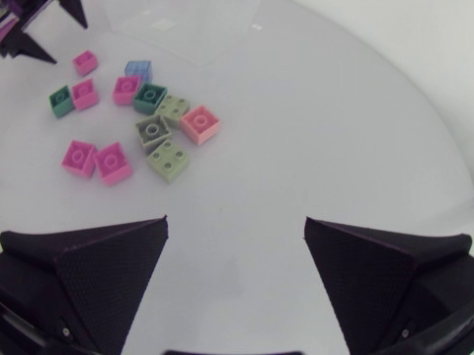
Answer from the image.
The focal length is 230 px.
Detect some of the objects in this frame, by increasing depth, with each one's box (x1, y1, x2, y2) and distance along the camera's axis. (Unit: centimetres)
pink toy block: [94, 142, 133, 185]; 19.2 cm
pink toy block: [61, 140, 97, 178]; 19.4 cm
light green toy block: [49, 86, 75, 118]; 21.2 cm
light green toy block: [147, 140, 190, 183]; 21.6 cm
pink toy block: [72, 79, 99, 110]; 22.4 cm
light green toy block: [135, 114, 172, 153]; 22.6 cm
light green toy block: [155, 95, 190, 128]; 23.8 cm
pink toy block: [113, 76, 141, 105]; 24.1 cm
pink toy block: [181, 106, 220, 145]; 24.2 cm
blue toy block: [124, 60, 152, 83]; 24.3 cm
pink toy block: [73, 50, 98, 76]; 24.4 cm

